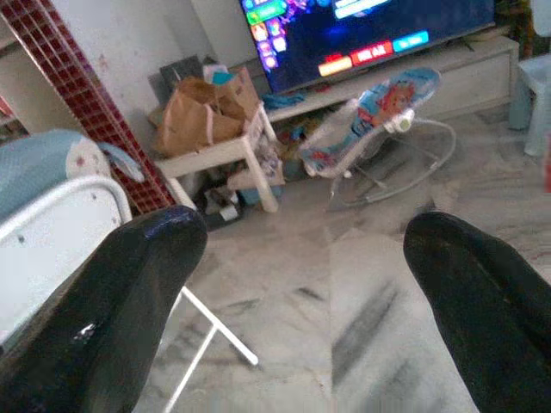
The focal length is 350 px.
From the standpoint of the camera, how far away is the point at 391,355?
90.9 cm

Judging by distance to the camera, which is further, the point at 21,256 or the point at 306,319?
the point at 306,319

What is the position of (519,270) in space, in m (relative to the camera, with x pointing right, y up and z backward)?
(0.045, -0.012, -0.065)

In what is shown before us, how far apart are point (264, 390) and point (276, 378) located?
4.4 cm

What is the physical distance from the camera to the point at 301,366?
3.194 ft

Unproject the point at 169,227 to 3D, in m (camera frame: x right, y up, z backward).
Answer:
(-0.025, -0.005, -0.081)

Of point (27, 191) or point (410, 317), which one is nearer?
point (27, 191)

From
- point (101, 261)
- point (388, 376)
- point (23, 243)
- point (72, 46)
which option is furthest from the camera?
point (72, 46)

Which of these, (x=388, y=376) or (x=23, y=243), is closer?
(x=23, y=243)

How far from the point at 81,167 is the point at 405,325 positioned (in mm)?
870

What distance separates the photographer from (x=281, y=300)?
1188 millimetres

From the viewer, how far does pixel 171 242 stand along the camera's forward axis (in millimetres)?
83

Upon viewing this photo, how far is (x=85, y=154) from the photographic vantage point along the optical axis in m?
0.65

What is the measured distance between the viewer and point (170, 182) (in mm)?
1619

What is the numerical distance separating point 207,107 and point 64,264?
868 millimetres

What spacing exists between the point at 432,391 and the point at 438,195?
2.426 ft

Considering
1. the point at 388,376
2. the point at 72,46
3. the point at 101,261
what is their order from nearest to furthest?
1. the point at 101,261
2. the point at 388,376
3. the point at 72,46

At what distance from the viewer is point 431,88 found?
1359mm

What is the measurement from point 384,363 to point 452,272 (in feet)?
3.08

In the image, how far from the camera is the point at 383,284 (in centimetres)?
109.0

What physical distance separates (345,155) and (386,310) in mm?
619

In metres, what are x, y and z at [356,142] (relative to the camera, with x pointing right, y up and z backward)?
(0.318, 0.258, -1.415)

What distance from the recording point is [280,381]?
958mm
